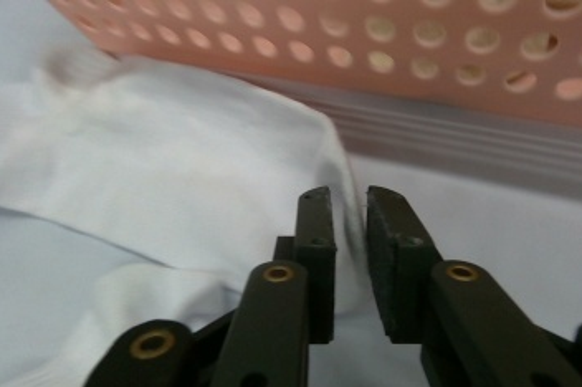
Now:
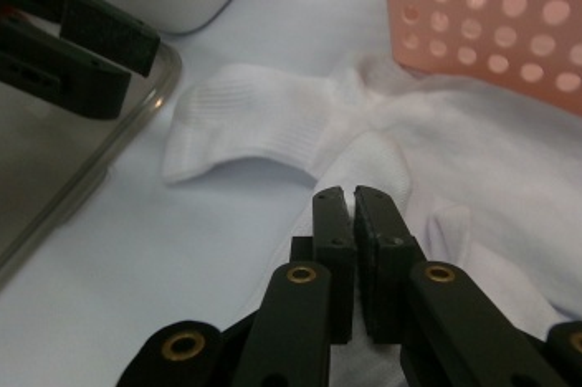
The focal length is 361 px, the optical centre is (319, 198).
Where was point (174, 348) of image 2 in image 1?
on the gripper
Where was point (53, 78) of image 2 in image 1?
moved
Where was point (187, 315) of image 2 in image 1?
out of view
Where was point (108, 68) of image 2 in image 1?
moved
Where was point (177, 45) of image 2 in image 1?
out of view
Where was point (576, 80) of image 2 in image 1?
[226, 40]
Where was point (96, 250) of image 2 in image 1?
out of view
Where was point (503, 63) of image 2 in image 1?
[164, 34]
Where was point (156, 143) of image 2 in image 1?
out of view
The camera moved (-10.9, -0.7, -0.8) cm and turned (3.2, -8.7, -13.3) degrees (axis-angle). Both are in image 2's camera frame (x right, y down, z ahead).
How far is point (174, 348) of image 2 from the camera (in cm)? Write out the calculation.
Same point in image 1: it moves with the camera, so can't triangulate
Depth ≈ 5.6 cm
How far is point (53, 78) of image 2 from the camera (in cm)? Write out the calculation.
Same point in image 1: it moved, so can't triangulate
Depth ≈ 15.0 cm
